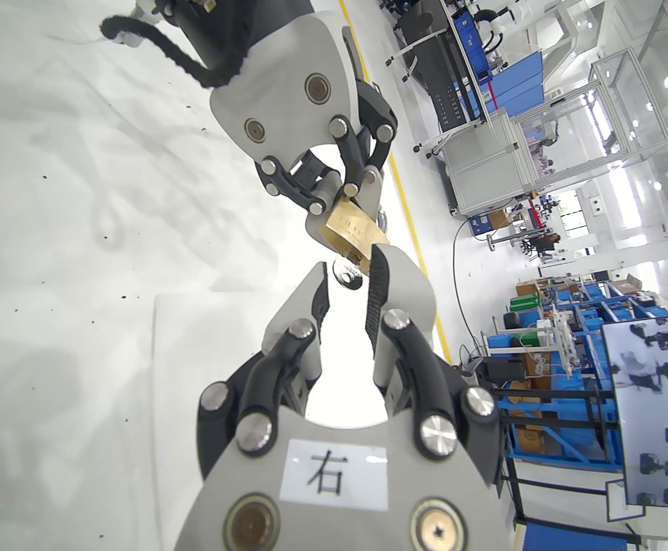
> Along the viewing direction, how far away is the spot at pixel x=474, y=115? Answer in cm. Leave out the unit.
246
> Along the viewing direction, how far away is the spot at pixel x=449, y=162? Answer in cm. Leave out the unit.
301
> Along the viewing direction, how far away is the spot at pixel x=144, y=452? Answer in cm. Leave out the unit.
15
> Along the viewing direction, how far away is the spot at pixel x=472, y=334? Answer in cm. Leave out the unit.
260
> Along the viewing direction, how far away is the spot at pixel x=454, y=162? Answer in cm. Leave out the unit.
297
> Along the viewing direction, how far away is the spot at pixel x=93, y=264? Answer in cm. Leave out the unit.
15
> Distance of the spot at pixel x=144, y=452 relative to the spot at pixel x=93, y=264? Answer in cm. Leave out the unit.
13
